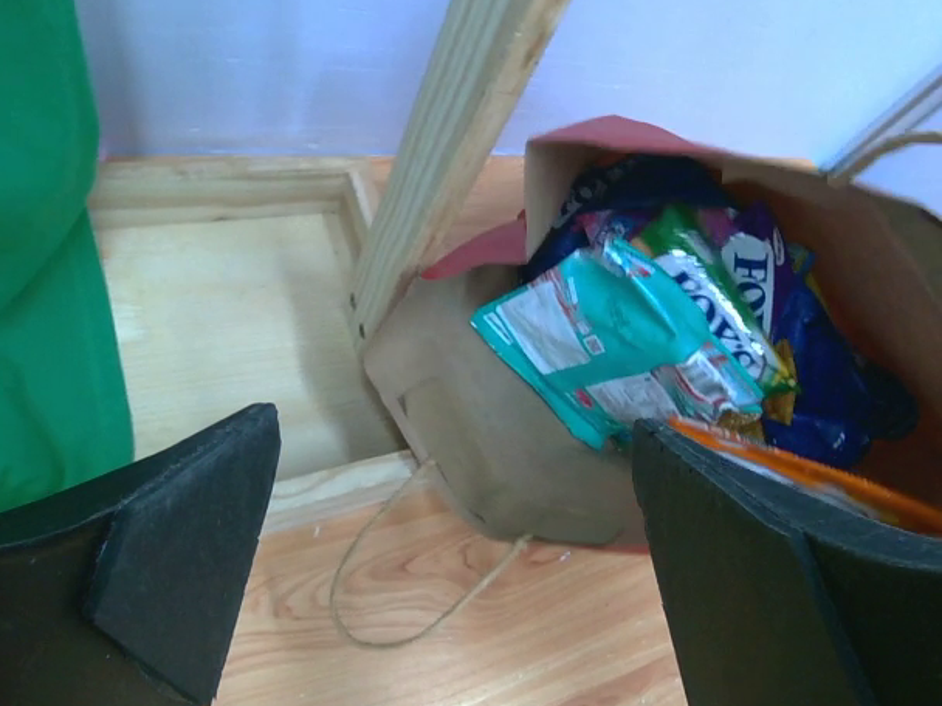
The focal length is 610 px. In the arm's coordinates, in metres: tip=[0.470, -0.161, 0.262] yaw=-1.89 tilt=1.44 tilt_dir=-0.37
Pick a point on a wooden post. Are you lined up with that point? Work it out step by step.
Wooden post: at (453, 144)
Spot straight below the gripper: (325, 593)
Error right in the picture ≈ 0.007 m
Error up in the picture ≈ 0.144 m
Picture right, in the arm's axes = (cos(yaw), sin(yaw)) = (cos(-1.89), sin(-1.89)) = (-0.314, -0.949)
Picture up, in the arm's axes = (-sin(yaw), cos(yaw)) = (0.949, -0.314)
Move = error right × picture right + error up × picture up = 0.007 × (-0.314, -0.949) + 0.144 × (0.949, -0.314) = (0.134, -0.052) m
New position = tip + move = (0.470, -0.161) + (0.134, -0.052) = (0.604, -0.213) m
Distance to move = √(0.134² + (-0.052)²) = 0.144 m
Lined up (within 0.02 m)? 0.144 ≥ 0.02, so no
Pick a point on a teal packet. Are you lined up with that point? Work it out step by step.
Teal packet: at (609, 346)
Spot straight below the gripper: (325, 593)
Error right in the picture ≈ 0.137 m
Error up in the picture ≈ 0.132 m
Picture right, in the arm's axes = (cos(yaw), sin(yaw)) = (cos(-1.89), sin(-1.89)) = (-0.314, -0.949)
Picture up, in the arm's axes = (-sin(yaw), cos(yaw)) = (0.949, -0.314)
Move = error right × picture right + error up × picture up = 0.137 × (-0.314, -0.949) + 0.132 × (0.949, -0.314) = (0.082, -0.171) m
New position = tip + move = (0.470, -0.161) + (0.082, -0.171) = (0.552, -0.332) m
Distance to move = √(0.082² + (-0.171)²) = 0.190 m
Lined up (within 0.02 m)? 0.190 ≥ 0.02, so no
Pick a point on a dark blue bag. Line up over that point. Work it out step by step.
Dark blue bag: at (835, 395)
Spot straight below the gripper: (325, 593)
Error right in the picture ≈ 0.295 m
Error up in the picture ≈ 0.121 m
Picture right, in the arm's axes = (cos(yaw), sin(yaw)) = (cos(-1.89), sin(-1.89)) = (-0.314, -0.949)
Picture up, in the arm's axes = (-sin(yaw), cos(yaw)) = (0.949, -0.314)
Move = error right × picture right + error up × picture up = 0.295 × (-0.314, -0.949) + 0.121 × (0.949, -0.314) = (0.022, -0.318) m
New position = tip + move = (0.470, -0.161) + (0.022, -0.318) = (0.492, -0.479) m
Distance to move = √(0.022² + (-0.318)²) = 0.319 m
Lined up before moving (within 0.02 m)? 0.319 ≥ 0.02, so no
